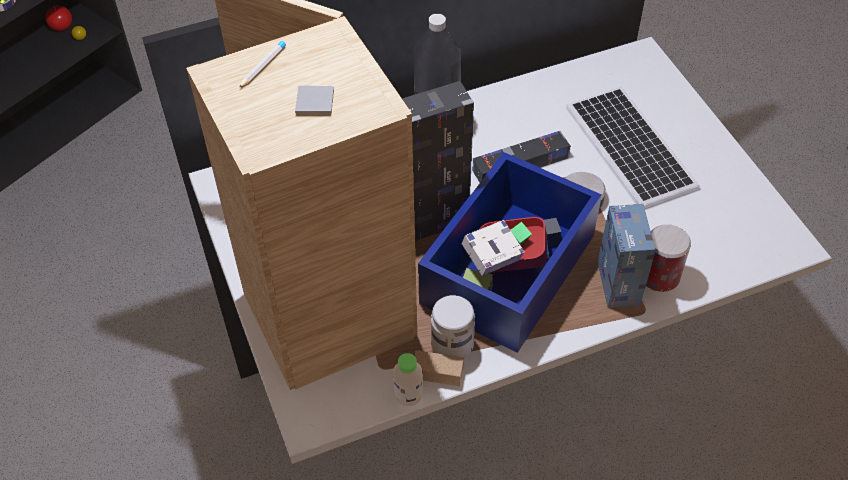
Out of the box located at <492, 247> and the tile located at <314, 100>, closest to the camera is the tile.
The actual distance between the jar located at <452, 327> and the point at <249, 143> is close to 0.52 m.
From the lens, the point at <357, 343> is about 1.75 m away.
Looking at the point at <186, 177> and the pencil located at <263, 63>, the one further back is the point at <186, 177>.
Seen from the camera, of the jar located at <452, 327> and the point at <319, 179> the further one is the jar located at <452, 327>.
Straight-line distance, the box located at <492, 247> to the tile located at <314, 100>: 0.52 m.
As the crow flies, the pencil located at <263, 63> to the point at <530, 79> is 0.90 m.
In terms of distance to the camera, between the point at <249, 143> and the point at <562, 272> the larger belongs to the point at <562, 272>.
